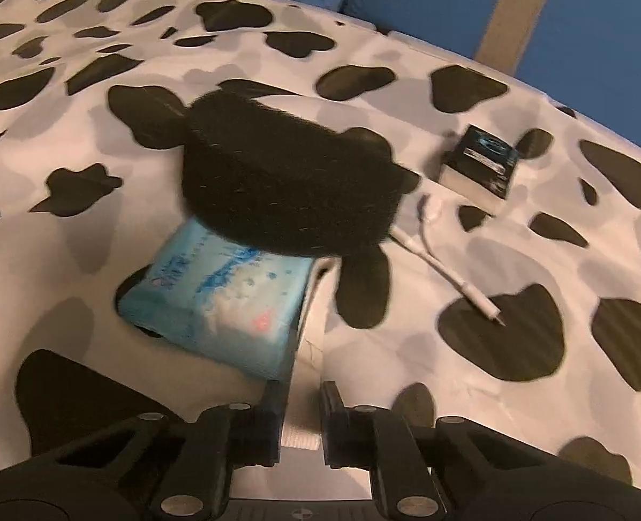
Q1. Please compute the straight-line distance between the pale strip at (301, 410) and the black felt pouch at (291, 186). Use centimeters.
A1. 9.3 centimeters

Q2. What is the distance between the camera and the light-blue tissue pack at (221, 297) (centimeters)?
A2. 17.1 centimeters

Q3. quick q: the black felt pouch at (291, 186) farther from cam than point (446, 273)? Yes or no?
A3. no

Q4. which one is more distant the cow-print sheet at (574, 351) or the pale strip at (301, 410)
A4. the cow-print sheet

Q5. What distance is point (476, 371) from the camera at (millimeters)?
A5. 181 millimeters

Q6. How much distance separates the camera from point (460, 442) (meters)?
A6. 0.074 meters

